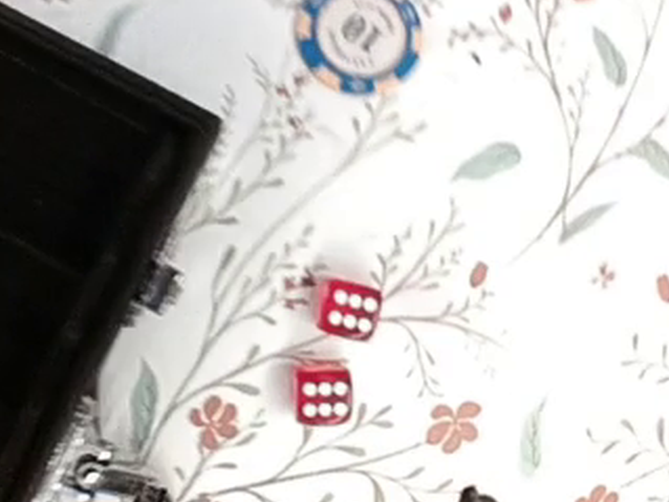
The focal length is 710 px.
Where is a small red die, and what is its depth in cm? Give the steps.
Pixel: (321, 381)
Edges: (296, 393), (351, 393)
Span in pixels = 351 - 296 = 55 px
True span ~ 1.5 cm
Distance = focal length * true span / span in pixels = 710 * 1.5 / 55 = 19.4 cm
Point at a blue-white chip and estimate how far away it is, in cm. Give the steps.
Pixel: (357, 30)
Edges: (296, 34), (422, 34)
Span in pixels = 422 - 296 = 126 px
True span ~ 4.0 cm
Distance = focal length * true span / span in pixels = 710 * 4.0 / 126 = 22.5 cm
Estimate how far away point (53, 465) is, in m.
0.170
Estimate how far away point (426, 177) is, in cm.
22.0
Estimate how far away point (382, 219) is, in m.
0.216
